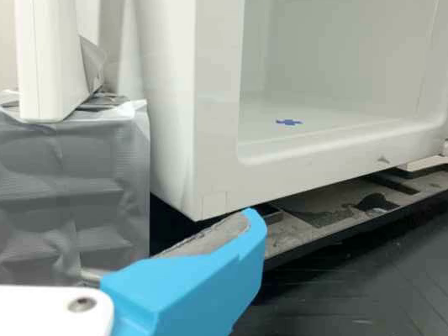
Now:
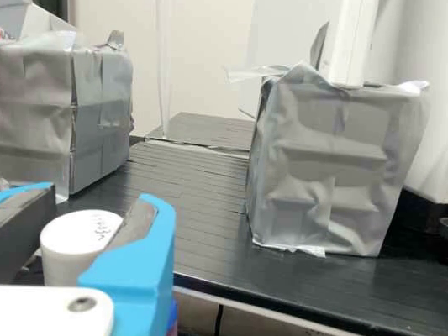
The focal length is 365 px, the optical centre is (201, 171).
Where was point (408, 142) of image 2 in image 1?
[139, 169]
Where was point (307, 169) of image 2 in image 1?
[35, 219]
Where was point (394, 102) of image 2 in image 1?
[108, 129]
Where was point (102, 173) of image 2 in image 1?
out of view
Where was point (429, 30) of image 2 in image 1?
[154, 38]
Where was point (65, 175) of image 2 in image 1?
out of view
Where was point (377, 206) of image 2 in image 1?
[131, 240]
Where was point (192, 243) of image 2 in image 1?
out of view
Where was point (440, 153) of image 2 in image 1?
[185, 169]
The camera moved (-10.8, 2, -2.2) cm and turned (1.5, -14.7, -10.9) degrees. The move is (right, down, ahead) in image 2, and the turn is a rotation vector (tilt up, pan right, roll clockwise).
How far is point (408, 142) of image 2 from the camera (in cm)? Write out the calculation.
In image 1: (139, 169)
Lens distortion: small
Corrected for the turn = (139, 169) rotated by (-1.5, 14.7, 10.9) degrees = (233, 176)
Shift in x = 233 - 408 = -175 px
Pixels from centre = 233 - 201 = 32 px
Depth = (focal length × move right - pixels from centre × move ahead) / shift = (365 × (-10.8) - 32 × (-2.2)) / (-175) = (-3942 - (-70.4)) / (-175) = -3871.6 / (-175) = 22.1 cm
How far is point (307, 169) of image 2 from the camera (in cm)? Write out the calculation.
In image 1: (35, 219)
Lens distortion: small
Corrected for the turn = (35, 219) rotated by (-1.5, 14.7, 10.9) degrees = (131, 203)
Shift in x = 131 - 307 = -176 px
Pixels from centre = 131 - 201 = -70 px
Depth = (focal length × move right - pixels from centre × move ahead) / shift = (365 × (-10.8) - (-70) × (-2.2)) / (-176) = (-3942 - 154) / (-176) = -4096 / (-176) = 23.3 cm
